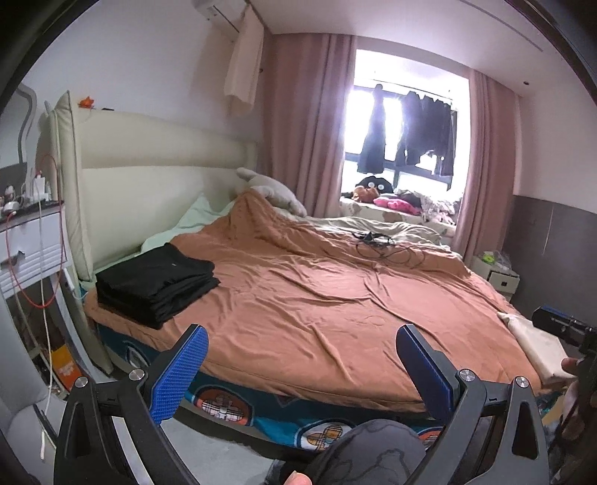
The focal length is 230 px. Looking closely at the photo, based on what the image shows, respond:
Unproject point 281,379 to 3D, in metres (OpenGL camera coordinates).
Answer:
(-0.035, -0.230, -0.397)

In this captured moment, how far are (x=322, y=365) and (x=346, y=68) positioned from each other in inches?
84.50

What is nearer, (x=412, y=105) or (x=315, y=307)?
(x=315, y=307)

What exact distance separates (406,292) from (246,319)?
616 mm

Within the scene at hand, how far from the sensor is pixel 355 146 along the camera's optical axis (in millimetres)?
2422

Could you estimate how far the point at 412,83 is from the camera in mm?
1765

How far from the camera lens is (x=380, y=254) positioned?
1132 millimetres

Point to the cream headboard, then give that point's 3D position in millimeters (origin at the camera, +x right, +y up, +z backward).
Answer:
(157, 175), at (-671, 393, -883)

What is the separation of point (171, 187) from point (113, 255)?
18.17 inches

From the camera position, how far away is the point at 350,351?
1.595 ft

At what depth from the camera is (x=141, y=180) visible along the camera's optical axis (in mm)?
787

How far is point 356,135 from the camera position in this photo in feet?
7.581

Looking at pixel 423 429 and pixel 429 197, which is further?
pixel 429 197

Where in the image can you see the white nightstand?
(32, 246)

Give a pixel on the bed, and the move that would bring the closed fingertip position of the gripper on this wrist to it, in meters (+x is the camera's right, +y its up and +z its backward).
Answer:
(317, 306), offset (0.053, -0.103, -0.535)

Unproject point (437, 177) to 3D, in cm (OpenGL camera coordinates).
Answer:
(173.0, 102.7, -238.1)

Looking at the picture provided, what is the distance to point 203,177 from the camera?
1.258 metres

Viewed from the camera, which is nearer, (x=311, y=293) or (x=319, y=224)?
(x=311, y=293)

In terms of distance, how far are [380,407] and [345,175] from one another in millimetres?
2575

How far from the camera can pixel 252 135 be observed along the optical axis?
1.834m
